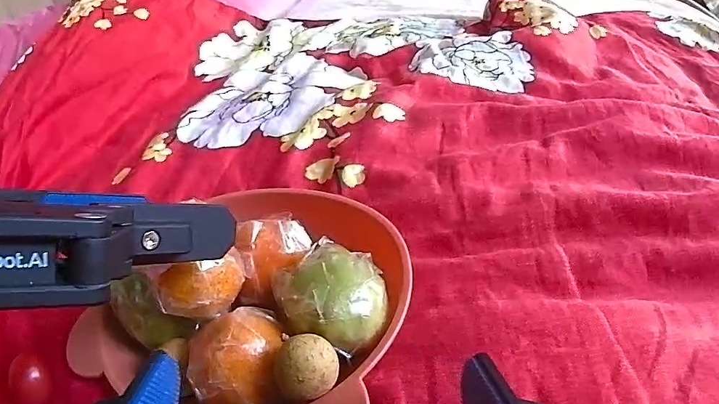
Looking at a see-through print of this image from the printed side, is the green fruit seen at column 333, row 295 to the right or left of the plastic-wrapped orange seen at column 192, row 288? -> right
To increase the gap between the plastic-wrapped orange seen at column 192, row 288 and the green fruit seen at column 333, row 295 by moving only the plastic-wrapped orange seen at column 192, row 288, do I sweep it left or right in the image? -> left
